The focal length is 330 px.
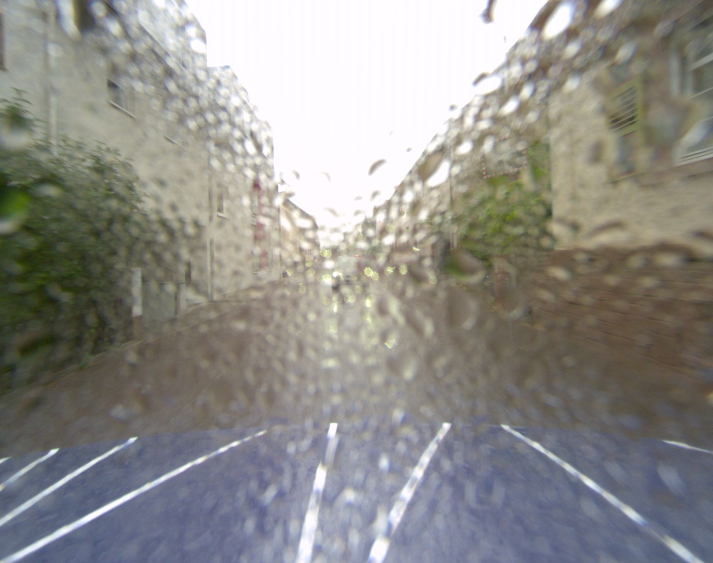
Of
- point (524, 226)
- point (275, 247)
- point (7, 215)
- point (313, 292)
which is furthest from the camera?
point (275, 247)

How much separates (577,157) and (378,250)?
148 feet

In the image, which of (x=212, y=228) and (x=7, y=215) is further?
(x=212, y=228)

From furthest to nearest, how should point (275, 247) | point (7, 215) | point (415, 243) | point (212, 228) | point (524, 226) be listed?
point (415, 243), point (275, 247), point (212, 228), point (524, 226), point (7, 215)

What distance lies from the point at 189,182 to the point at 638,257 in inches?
422

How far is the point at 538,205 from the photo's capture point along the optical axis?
19.8ft

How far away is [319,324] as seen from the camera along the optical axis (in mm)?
8151

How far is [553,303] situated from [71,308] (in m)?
7.16

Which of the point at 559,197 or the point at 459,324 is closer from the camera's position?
the point at 559,197

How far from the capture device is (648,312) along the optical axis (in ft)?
13.5

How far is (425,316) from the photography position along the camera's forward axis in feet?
28.7

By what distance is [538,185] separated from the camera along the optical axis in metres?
5.98

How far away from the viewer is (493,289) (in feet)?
30.5

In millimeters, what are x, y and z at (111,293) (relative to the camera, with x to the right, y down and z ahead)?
(-4059, 197, 5267)

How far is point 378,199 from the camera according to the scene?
5050 cm

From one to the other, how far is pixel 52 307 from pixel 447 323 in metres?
6.98

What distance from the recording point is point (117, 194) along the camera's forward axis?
15.4ft

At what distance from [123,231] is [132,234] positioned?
0.61 meters

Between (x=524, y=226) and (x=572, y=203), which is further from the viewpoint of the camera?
(x=524, y=226)

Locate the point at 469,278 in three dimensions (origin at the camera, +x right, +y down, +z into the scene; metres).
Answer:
(4.08, -0.15, 12.65)

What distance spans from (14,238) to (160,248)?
7.70 metres

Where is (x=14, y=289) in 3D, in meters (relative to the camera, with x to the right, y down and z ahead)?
(-4.15, 0.09, 3.78)

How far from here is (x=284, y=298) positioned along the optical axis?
41.6ft
